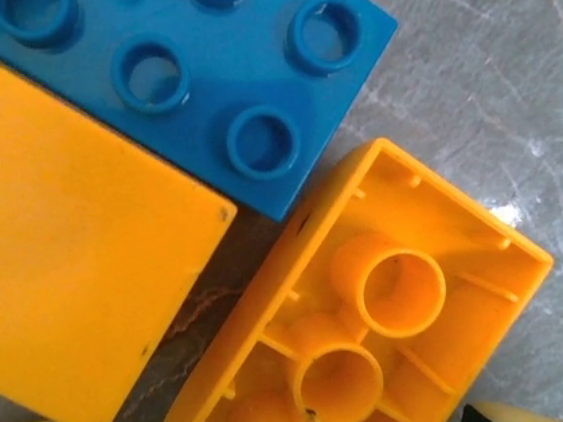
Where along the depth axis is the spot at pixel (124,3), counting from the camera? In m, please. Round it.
approx. 0.07 m
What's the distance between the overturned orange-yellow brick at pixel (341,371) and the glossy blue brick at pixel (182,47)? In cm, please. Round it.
approx. 5 cm
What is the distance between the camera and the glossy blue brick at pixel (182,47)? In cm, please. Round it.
approx. 7 cm
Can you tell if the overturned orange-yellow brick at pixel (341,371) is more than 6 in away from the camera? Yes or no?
no
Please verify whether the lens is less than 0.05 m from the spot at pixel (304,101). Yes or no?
no
